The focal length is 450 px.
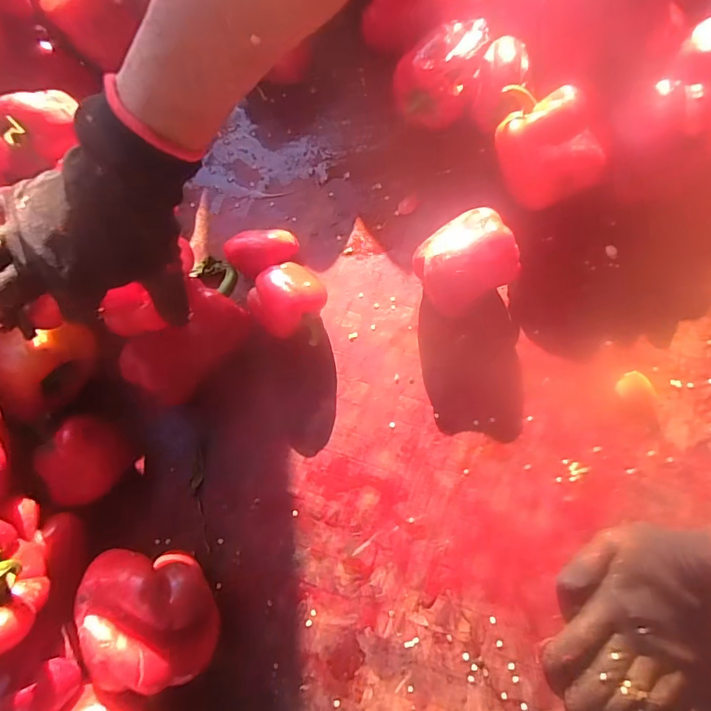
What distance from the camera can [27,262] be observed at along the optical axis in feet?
0.850

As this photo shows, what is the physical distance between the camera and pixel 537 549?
1.275 feet

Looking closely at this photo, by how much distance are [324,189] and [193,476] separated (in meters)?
0.315

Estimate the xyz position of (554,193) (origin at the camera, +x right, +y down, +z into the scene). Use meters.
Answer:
(0.184, -0.149, 0.418)

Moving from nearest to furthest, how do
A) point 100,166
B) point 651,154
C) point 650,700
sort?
1. point 100,166
2. point 650,700
3. point 651,154

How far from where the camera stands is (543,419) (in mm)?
415

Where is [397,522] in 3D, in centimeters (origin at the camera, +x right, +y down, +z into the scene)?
(3.7, 14.6, 39.5)

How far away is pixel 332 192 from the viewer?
1.569ft

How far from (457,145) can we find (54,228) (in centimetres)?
38.4

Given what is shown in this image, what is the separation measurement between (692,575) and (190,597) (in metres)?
0.371

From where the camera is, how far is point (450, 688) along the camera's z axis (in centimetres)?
36.2

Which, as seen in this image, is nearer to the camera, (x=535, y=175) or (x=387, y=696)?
(x=387, y=696)

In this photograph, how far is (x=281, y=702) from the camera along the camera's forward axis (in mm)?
362

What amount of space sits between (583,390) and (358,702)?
326 millimetres

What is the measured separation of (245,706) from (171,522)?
157 millimetres

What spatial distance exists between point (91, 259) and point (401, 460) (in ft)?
0.936

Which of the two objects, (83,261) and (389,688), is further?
(389,688)

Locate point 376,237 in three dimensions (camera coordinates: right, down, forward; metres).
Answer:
(0.021, -0.121, 0.464)

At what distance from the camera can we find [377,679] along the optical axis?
364mm

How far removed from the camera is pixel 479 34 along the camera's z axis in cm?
43.4

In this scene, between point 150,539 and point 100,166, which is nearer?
point 100,166

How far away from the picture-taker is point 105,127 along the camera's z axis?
0.761ft

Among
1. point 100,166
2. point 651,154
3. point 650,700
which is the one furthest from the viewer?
point 651,154
